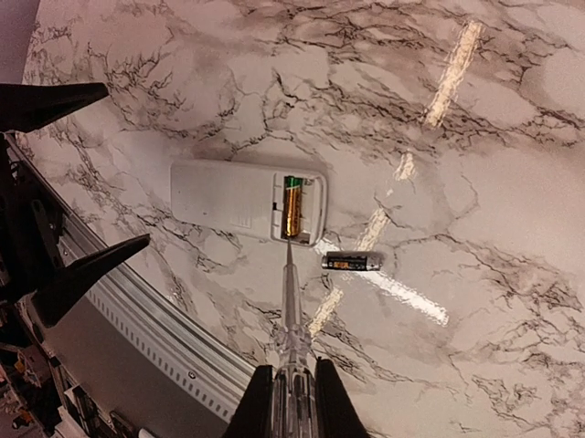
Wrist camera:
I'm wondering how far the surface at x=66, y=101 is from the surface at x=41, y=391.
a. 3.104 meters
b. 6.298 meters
a.
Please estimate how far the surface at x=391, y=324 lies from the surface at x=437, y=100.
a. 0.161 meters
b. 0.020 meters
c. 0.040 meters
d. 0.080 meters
a.
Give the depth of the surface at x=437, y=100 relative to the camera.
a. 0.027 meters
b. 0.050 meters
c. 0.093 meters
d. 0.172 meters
d.
